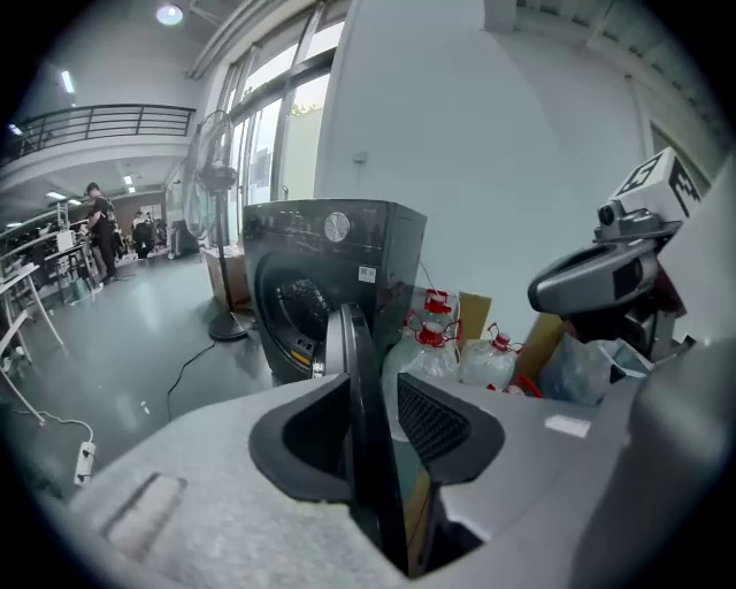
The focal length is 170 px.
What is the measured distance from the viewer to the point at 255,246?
52.9 centimetres

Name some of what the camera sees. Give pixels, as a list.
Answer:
- washing machine door (352, 344)

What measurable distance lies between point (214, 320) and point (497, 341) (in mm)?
1837

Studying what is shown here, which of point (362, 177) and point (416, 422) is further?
point (362, 177)

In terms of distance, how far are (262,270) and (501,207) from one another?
116.2 cm

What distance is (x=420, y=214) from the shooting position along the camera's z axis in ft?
1.831

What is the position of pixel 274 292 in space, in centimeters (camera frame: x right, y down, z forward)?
(-35.9, 0.7, 60.3)

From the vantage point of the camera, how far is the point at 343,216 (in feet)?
1.106

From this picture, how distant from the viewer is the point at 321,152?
1.056 meters

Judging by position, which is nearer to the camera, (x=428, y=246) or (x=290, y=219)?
(x=290, y=219)

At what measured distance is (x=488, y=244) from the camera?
831mm

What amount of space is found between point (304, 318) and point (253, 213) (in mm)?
403

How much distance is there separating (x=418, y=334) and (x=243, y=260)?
144.3cm

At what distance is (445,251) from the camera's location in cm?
94.3

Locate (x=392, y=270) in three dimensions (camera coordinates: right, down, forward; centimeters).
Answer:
(5.4, -4.9, 41.4)

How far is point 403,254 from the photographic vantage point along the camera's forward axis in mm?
462

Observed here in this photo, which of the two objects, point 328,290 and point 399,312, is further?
point 399,312

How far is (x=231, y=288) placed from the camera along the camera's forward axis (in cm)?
120.7
